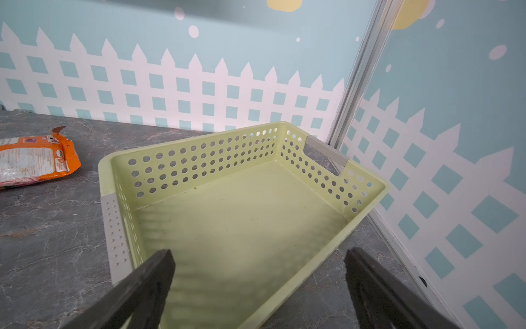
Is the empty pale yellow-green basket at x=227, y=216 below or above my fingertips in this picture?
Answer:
Above
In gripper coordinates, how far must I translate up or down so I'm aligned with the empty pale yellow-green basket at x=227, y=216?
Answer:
Down by 3.8 inches
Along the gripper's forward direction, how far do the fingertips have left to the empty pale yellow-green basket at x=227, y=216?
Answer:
5.5 inches
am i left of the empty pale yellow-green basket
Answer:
No
